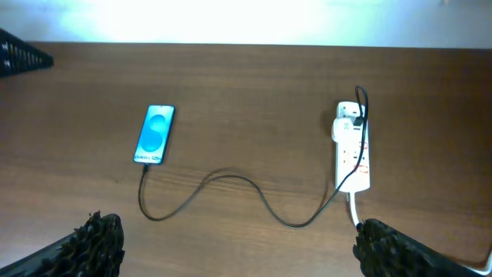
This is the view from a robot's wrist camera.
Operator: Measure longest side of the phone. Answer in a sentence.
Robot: It's 15.6 centimetres long.
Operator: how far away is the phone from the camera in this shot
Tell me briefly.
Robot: 63.8 centimetres from the camera.
